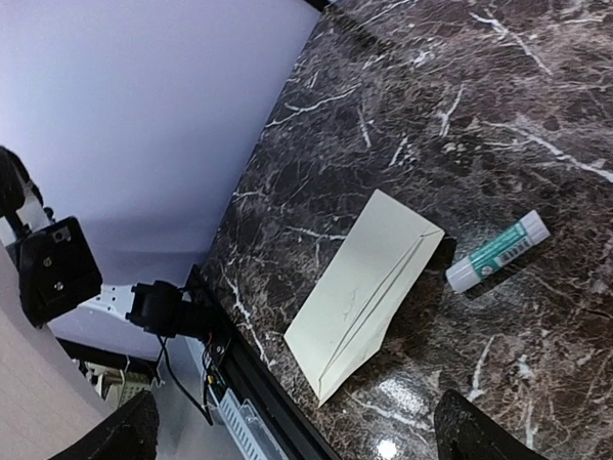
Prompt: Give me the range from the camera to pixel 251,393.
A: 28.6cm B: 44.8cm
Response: B: 44.8cm

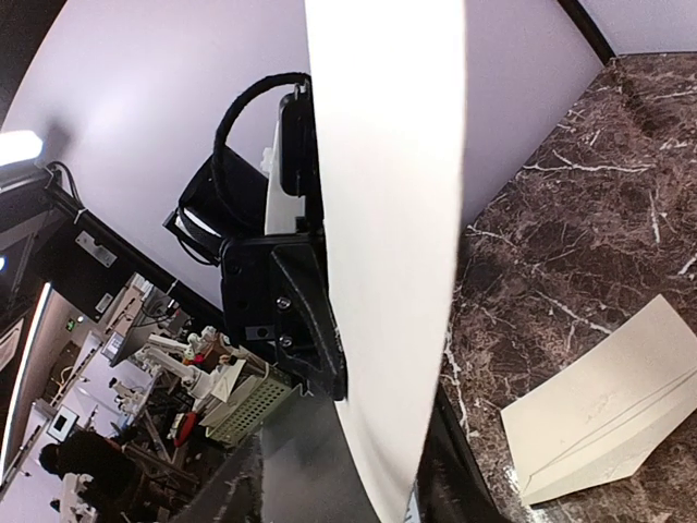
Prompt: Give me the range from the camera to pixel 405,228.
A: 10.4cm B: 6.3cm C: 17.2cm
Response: B: 6.3cm

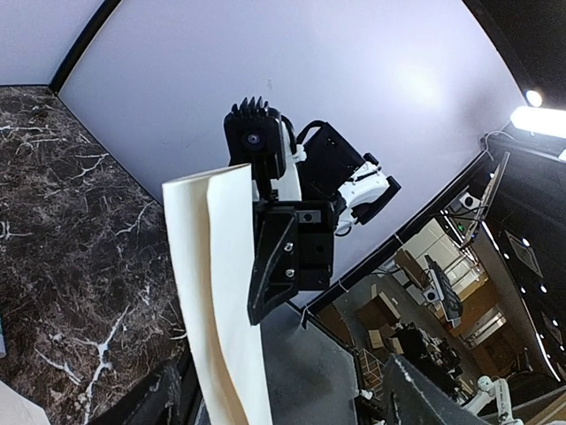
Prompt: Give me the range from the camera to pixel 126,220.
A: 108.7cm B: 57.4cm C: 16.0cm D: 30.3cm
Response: B: 57.4cm

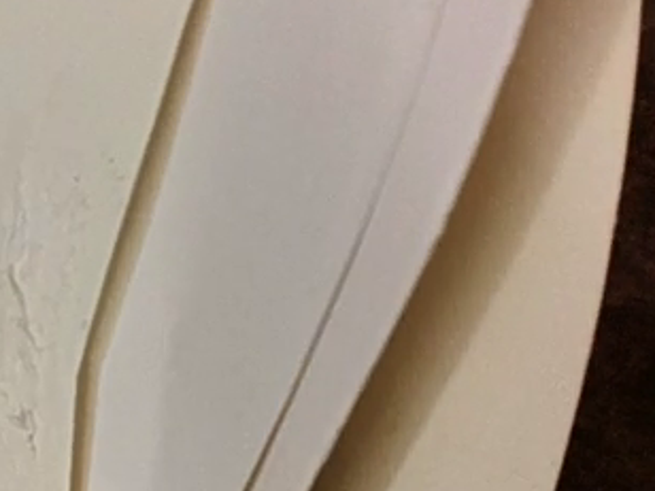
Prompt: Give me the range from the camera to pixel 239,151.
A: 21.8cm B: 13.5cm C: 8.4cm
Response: C: 8.4cm

